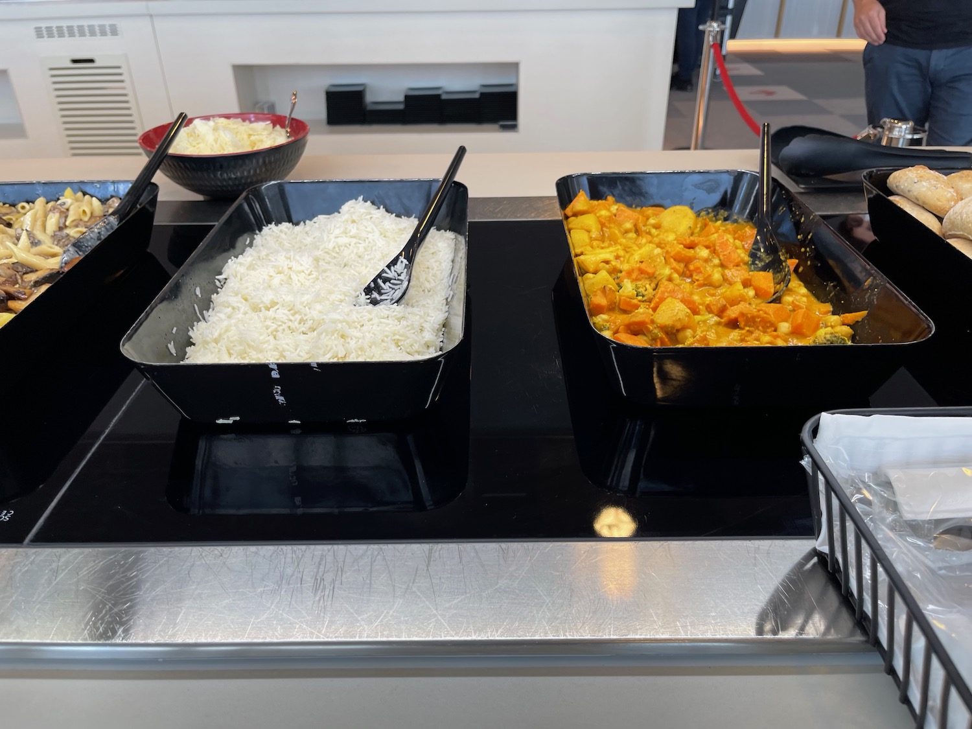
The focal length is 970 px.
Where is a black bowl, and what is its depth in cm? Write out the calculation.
Position in the image: (233, 163)
Opposite edges: (146, 155), (303, 150)
Span in pixels = sqrt((303 - 146)^2 + (155 - 150)^2) = 157 px
Physical span ≈ 23.1 cm
Distance from the camera = focal length * physical span / span in pixels = 970 * 23.1 / 157 = 142.7 cm
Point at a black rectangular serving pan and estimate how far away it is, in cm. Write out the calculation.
Position in the image: (758, 363)
Opposite edges: (566, 234), (901, 359)
Span in pixels = sqrt((901 - 566)^2 + (359 - 234)^2) = 358 px
Physical span ≈ 35.4 cm
Distance from the camera = focal length * physical span / span in pixels = 970 * 35.4 / 358 = 95.9 cm
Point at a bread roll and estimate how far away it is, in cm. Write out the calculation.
Position in the image: (925, 188)
Opposite edges: (891, 173), (956, 202)
Span in pixels = sqrt((956 - 891)^2 + (202 - 173)^2) = 71 px
Physical span ≈ 9.0 cm
Distance from the camera = focal length * physical span / span in pixels = 970 * 9.0 / 71 = 123.0 cm
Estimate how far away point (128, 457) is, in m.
0.956
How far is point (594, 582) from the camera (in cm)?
83.4
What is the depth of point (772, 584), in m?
0.831
